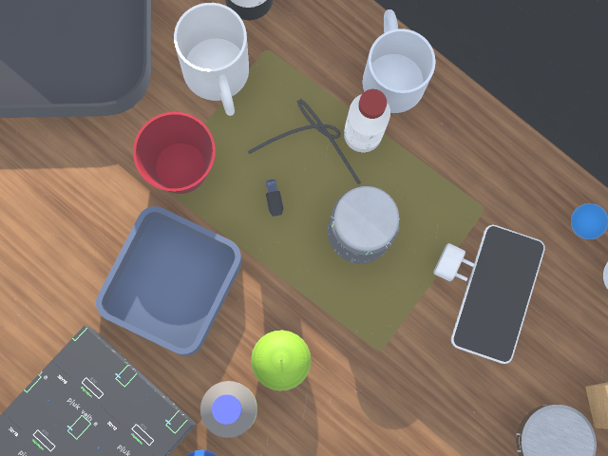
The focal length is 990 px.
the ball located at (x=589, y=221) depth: 1144 mm.
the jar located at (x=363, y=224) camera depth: 1081 mm.
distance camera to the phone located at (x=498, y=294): 1160 mm.
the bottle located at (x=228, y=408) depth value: 1010 mm.
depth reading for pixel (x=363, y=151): 1189 mm.
